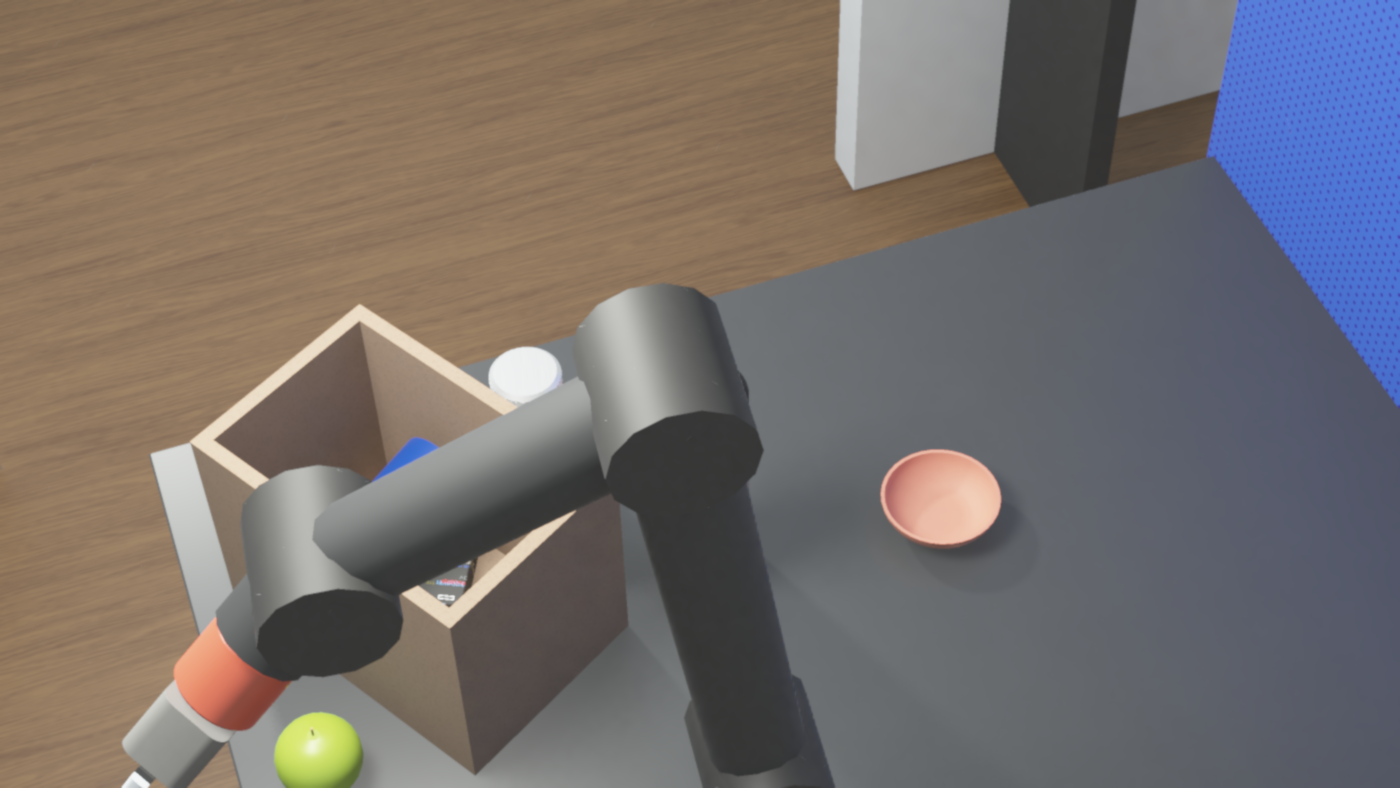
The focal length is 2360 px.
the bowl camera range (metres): 2.19
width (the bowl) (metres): 0.11
